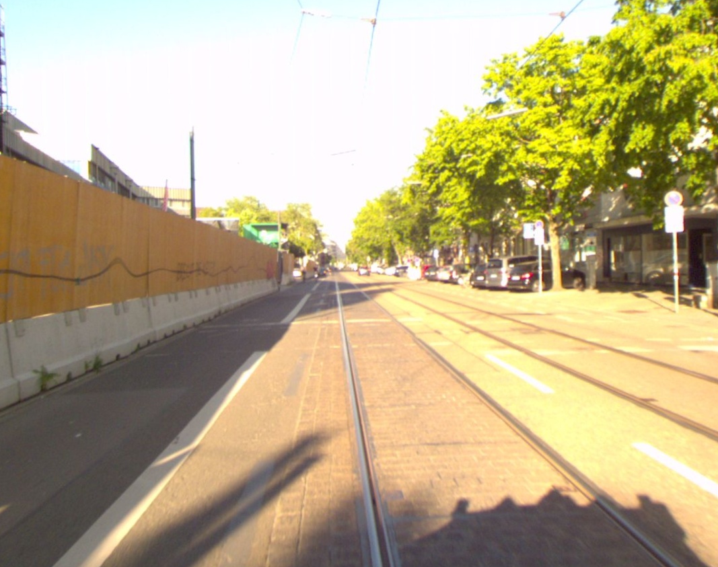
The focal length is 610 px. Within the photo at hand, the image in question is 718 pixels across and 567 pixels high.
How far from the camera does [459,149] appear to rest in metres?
26.5

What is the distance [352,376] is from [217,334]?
743 centimetres

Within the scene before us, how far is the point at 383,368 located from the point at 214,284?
40.1 ft

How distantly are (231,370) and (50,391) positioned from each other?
279cm

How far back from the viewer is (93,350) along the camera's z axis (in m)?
10.1

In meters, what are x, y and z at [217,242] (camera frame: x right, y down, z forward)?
(-4.81, -1.39, 20.57)

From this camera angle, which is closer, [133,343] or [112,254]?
[112,254]

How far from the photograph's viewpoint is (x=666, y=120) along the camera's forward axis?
16437 millimetres

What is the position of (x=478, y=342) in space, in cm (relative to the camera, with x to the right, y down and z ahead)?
(241, 120, 1254)

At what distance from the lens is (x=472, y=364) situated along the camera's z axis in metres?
9.85

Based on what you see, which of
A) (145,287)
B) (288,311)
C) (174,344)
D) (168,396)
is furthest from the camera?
(288,311)

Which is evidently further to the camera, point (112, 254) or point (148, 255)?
point (148, 255)

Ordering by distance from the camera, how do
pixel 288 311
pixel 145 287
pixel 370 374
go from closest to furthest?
pixel 370 374 → pixel 145 287 → pixel 288 311

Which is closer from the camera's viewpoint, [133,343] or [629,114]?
[133,343]

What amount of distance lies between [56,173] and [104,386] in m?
52.1

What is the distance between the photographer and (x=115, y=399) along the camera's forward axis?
832 centimetres

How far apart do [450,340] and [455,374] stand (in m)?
3.80

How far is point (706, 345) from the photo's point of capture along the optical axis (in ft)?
37.8

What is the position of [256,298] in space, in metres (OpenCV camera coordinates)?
(-5.12, 0.76, 30.43)

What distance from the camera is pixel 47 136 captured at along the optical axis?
67753 millimetres

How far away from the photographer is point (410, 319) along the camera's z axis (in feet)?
59.2

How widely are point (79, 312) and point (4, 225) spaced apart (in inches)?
108

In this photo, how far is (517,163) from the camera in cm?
2779
